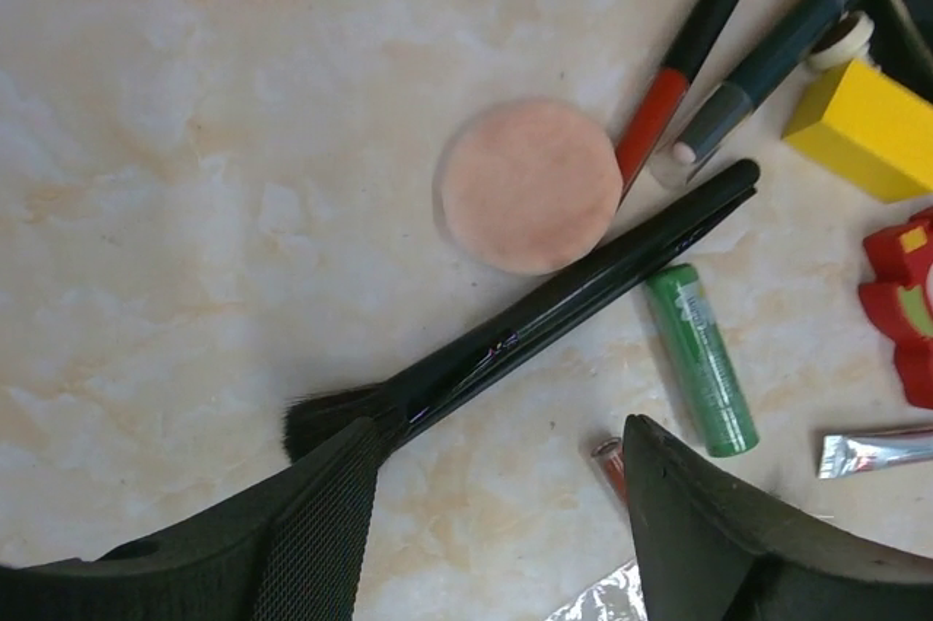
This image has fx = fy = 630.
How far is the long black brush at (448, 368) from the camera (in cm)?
21.8
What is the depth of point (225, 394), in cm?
21.1
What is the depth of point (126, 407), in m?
0.207
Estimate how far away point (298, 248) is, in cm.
21.2
